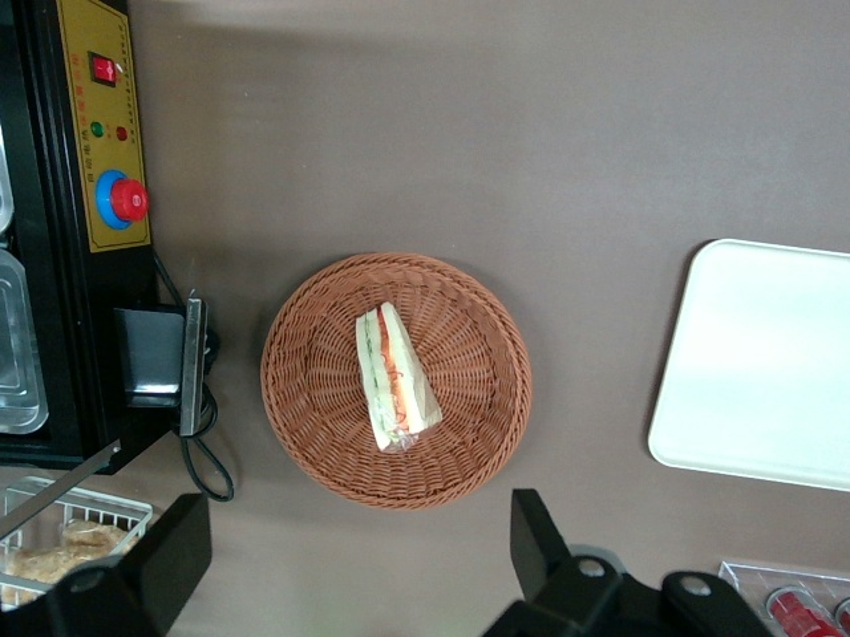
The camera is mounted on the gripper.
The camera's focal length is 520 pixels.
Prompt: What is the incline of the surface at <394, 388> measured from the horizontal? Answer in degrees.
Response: 43 deg.

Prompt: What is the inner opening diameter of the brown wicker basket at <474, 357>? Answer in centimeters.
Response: 27 cm.

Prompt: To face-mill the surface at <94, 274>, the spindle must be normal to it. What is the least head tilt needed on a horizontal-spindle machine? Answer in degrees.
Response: 2 deg.

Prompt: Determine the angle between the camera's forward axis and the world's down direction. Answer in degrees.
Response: 14 deg.

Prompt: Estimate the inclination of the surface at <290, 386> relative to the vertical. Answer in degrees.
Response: 33 deg.

